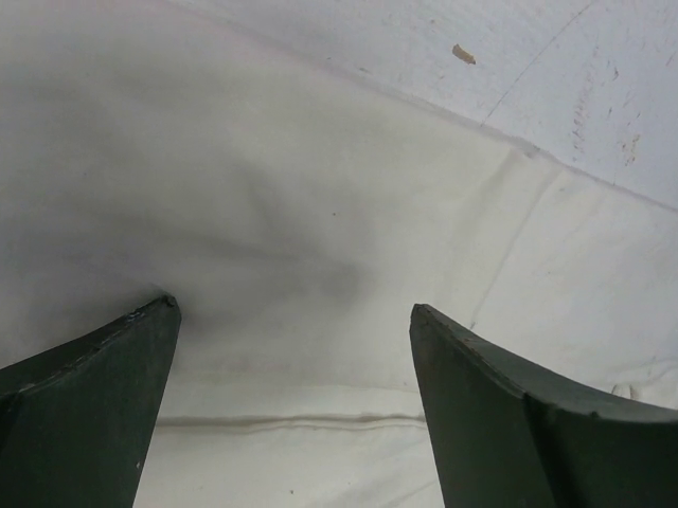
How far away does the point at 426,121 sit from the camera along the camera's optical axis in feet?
0.566

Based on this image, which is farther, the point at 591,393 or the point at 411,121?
the point at 411,121

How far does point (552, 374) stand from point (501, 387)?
1.5 cm

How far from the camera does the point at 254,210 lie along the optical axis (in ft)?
0.496

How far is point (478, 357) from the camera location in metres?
0.099

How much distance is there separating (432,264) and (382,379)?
0.194ft

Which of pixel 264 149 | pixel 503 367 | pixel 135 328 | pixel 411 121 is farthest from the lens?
pixel 411 121

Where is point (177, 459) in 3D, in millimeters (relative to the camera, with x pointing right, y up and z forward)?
(-64, -81, 174)

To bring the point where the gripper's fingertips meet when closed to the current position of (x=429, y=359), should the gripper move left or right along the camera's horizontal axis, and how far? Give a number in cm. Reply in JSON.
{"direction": "right", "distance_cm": 4.1}

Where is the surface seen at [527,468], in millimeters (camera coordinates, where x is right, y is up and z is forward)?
(29, -33, 73)

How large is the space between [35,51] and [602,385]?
0.372 m

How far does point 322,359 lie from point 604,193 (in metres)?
0.170

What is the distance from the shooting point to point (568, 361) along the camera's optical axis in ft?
0.966

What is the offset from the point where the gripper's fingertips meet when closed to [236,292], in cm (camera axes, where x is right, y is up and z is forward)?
(-2.0, 0.5, 1.1)

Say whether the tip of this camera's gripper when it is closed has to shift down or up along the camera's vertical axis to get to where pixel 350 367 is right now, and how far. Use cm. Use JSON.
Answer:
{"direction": "down", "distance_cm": 3.1}

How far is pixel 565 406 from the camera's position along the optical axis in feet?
0.228

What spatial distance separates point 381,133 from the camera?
0.165 metres

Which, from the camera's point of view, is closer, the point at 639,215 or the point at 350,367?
the point at 350,367

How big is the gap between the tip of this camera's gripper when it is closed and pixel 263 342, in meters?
0.032

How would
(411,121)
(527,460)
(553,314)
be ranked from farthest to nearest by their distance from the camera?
(553,314), (411,121), (527,460)

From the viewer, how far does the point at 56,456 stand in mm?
79

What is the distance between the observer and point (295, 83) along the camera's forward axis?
0.142 meters

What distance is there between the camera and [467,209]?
20.0cm

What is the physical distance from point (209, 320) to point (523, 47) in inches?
6.21

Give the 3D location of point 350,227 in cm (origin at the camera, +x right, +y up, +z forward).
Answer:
(0.4, 1.0, 17.3)

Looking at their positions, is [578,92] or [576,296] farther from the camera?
[576,296]

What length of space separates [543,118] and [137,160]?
16.6 centimetres
